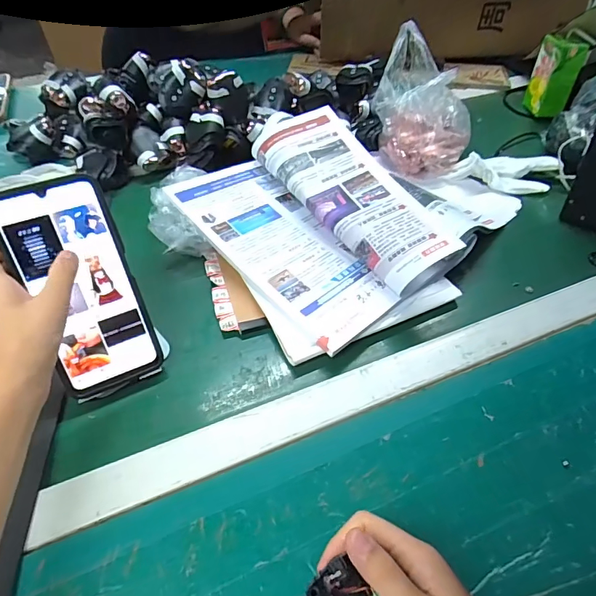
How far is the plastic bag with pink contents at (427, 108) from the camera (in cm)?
63.9
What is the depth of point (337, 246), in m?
0.466
